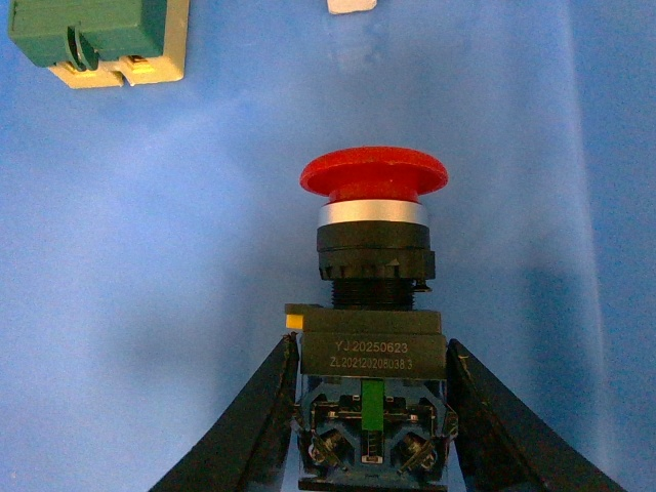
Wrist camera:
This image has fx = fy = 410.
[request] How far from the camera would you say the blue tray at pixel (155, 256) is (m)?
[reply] 0.136 meters from the camera.
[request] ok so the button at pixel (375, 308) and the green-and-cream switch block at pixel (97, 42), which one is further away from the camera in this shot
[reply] The green-and-cream switch block is deeper.
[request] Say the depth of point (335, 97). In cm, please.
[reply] I'd estimate 14.2 centimeters.
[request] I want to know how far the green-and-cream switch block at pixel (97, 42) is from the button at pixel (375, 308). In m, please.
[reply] The distance is about 0.116 meters.
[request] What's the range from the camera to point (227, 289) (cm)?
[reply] Close to 13.0 centimeters.
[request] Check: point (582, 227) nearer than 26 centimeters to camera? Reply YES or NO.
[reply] YES
